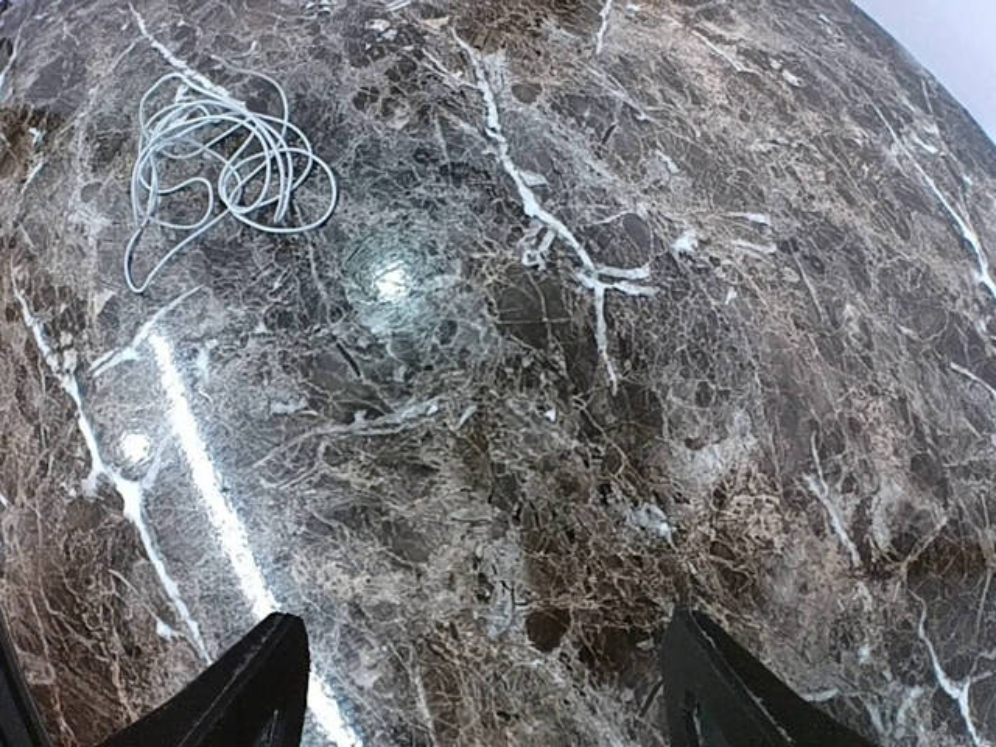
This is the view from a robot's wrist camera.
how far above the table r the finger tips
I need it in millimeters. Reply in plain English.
I'd estimate 90 millimetres.

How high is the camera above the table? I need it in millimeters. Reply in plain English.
It's 194 millimetres up.

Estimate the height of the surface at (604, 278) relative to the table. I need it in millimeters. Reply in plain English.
It's 0 millimetres up.

